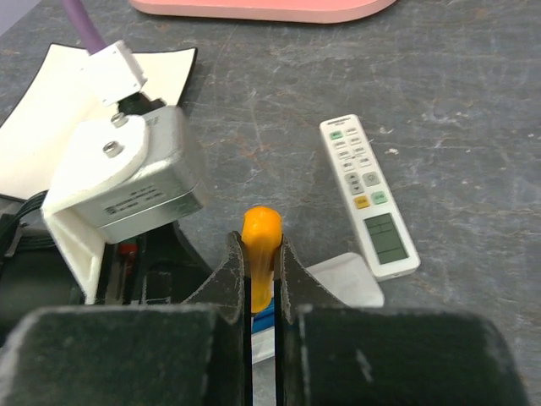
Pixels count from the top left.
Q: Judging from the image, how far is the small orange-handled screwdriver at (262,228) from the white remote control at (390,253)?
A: It's about 6.0 inches.
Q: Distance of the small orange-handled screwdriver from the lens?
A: Around 4.9 inches.
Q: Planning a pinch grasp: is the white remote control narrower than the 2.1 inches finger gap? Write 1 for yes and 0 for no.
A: 1
